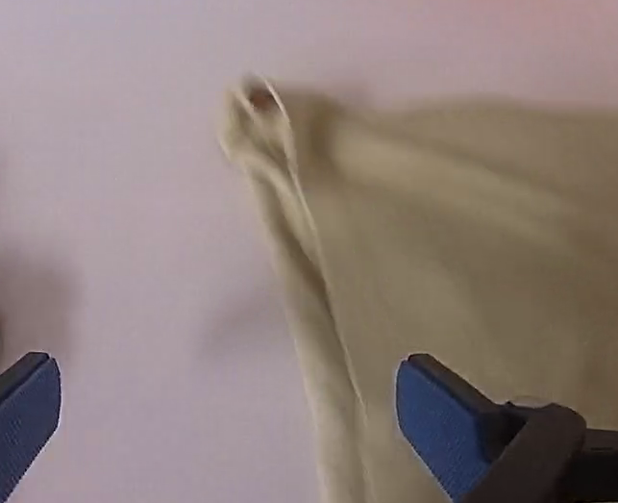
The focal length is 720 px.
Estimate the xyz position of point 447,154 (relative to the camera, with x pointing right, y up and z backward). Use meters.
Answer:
(0.053, 0.036, -0.269)

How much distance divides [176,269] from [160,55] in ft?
0.368

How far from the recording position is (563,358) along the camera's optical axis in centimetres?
23.1

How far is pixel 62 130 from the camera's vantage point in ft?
0.826

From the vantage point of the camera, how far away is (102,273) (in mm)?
217

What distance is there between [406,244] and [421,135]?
5.4 centimetres

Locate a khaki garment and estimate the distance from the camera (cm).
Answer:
(560,262), 25.5 cm

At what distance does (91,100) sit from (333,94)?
10.0 cm

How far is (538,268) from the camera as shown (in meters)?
0.251

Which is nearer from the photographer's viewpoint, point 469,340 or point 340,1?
point 469,340

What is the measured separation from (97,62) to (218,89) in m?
0.052

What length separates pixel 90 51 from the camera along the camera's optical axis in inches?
11.19

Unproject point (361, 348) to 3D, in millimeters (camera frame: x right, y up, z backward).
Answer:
(16, -29, -215)

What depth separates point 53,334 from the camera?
0.657 ft

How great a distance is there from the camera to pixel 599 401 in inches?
8.88

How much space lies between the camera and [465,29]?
35.9 cm

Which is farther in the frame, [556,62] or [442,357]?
[556,62]

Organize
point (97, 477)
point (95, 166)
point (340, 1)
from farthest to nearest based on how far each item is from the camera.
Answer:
point (340, 1)
point (95, 166)
point (97, 477)
